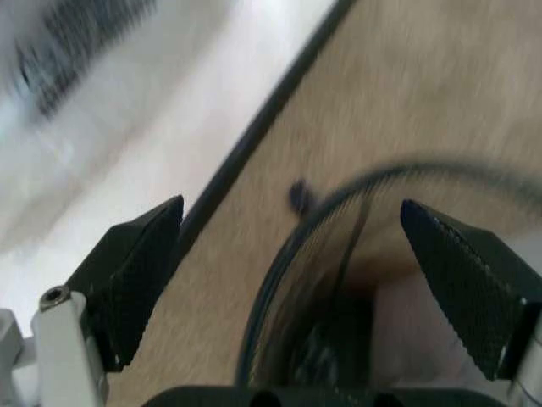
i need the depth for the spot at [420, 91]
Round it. approx. 49 centimeters
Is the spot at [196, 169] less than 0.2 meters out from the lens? no
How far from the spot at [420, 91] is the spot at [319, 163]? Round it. approx. 21 centimeters
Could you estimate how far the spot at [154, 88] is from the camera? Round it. approx. 23 centimeters
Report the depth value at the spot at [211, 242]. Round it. approx. 44 centimeters
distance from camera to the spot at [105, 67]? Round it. approx. 19 centimeters
